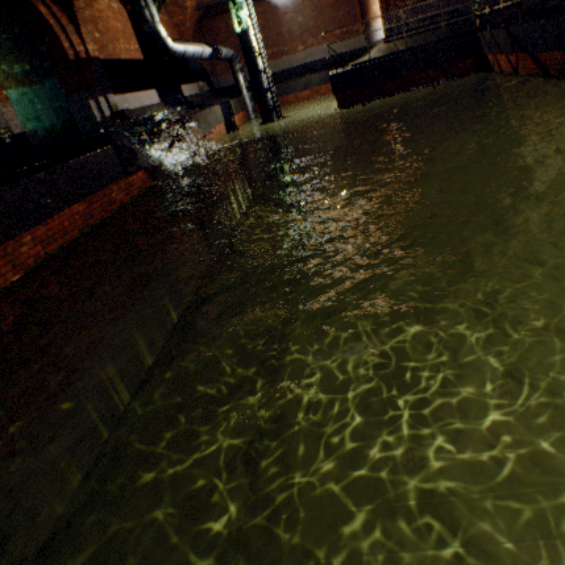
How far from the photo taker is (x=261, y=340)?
10198mm

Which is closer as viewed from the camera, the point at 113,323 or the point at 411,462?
the point at 411,462

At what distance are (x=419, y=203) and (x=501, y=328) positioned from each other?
7624 mm

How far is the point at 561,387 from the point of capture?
6545 millimetres

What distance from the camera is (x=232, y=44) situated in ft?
82.5

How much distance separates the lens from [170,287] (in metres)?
10.5

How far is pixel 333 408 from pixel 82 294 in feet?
16.2

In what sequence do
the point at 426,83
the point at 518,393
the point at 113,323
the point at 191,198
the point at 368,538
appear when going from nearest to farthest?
the point at 368,538 < the point at 518,393 < the point at 113,323 < the point at 191,198 < the point at 426,83

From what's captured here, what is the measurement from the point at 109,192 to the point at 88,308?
2.61m

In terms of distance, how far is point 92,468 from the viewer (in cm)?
686

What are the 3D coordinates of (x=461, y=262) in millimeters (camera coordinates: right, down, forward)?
(4778, -534, 10963)

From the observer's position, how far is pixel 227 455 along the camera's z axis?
7.36 meters

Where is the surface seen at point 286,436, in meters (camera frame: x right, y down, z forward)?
(0.09, 2.69, 7.54)

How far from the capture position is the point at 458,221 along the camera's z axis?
42.4 feet

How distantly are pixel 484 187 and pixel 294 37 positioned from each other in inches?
662

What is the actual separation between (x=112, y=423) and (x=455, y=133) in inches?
557

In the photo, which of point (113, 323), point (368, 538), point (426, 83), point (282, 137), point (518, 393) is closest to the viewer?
point (368, 538)

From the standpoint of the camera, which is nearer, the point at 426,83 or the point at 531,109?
the point at 531,109

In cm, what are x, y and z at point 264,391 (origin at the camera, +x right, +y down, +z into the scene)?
(-35, 217, 856)

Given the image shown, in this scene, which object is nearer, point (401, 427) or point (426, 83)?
point (401, 427)

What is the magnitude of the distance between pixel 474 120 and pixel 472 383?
36.0 ft

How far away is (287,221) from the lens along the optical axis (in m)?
17.5

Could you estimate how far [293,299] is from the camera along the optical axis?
1181 cm
